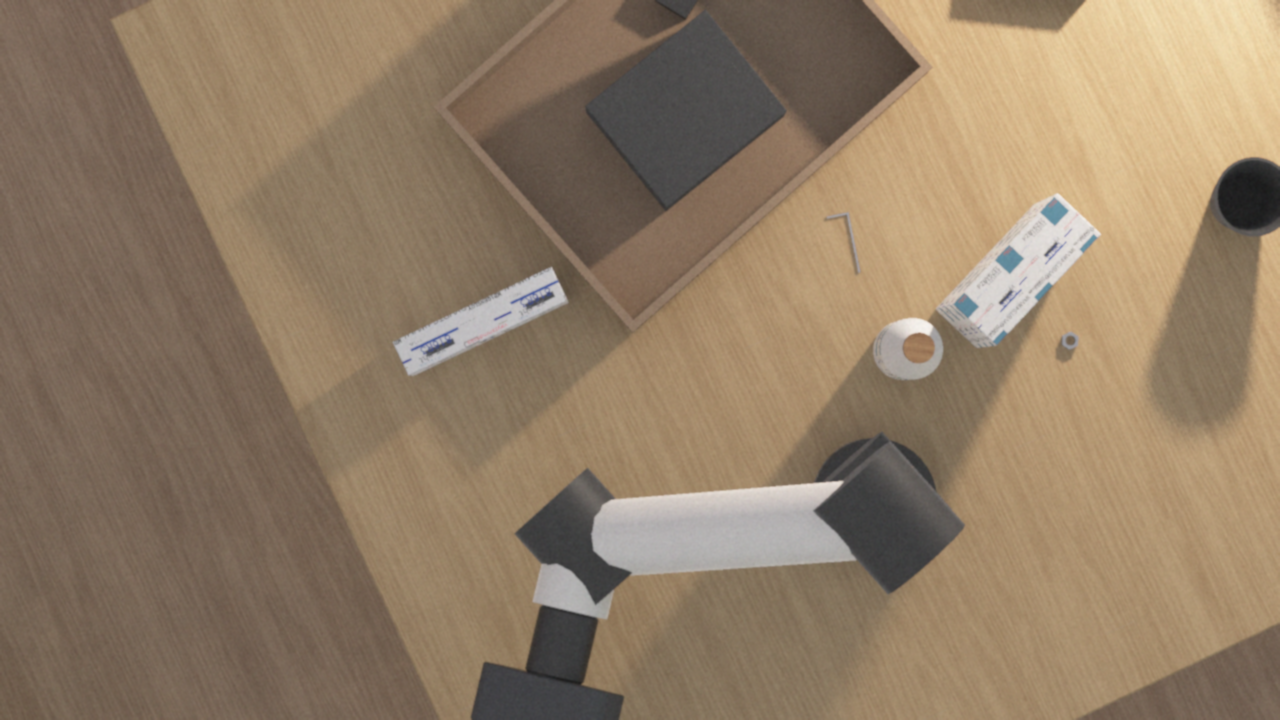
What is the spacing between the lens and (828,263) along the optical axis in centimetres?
391.8

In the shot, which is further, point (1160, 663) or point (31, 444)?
point (31, 444)

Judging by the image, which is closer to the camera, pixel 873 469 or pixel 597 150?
pixel 873 469

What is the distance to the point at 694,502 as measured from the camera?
143.31 inches

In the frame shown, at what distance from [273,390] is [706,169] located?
98.1 centimetres

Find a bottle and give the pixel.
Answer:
(908, 349)

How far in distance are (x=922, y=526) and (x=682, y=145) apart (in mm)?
526

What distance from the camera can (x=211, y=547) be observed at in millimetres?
4628

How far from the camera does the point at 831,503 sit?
3.518 m

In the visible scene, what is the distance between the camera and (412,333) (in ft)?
12.565

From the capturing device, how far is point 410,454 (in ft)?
12.848

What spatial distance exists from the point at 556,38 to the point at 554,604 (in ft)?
1.980

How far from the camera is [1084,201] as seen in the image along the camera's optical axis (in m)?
3.919

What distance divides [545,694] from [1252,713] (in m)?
1.252

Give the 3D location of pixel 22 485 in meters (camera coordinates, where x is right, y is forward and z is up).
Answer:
(-0.742, 4.628, -0.151)

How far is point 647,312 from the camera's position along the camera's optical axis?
3.842 meters

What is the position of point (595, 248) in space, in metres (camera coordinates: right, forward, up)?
(-0.045, 3.915, 0.113)

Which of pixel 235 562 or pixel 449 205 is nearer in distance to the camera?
pixel 449 205
